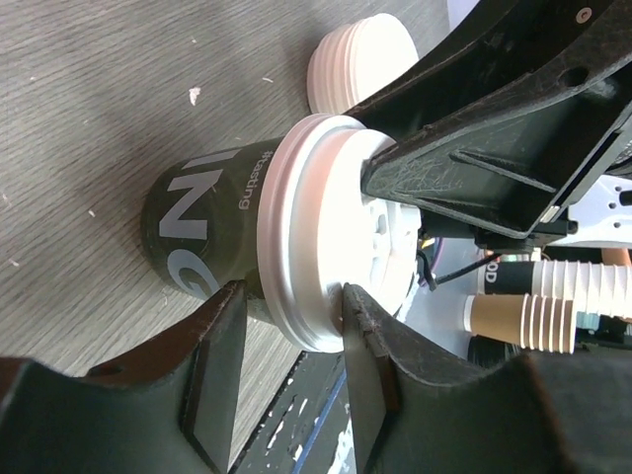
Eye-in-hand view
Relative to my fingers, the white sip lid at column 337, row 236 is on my right.
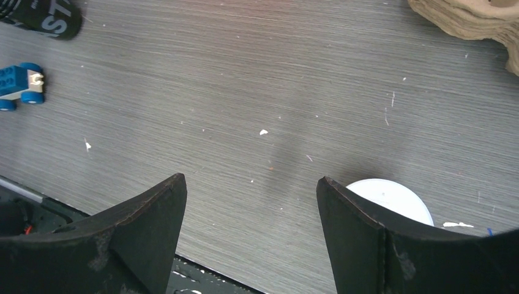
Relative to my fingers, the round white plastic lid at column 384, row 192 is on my right.
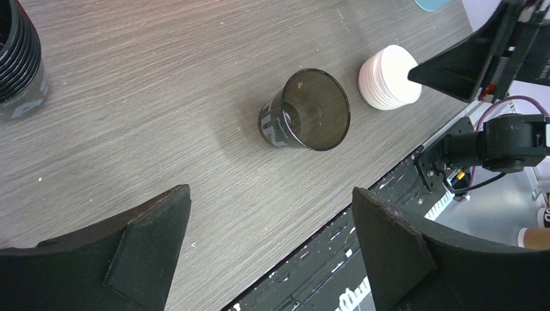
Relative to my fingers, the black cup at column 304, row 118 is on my right.
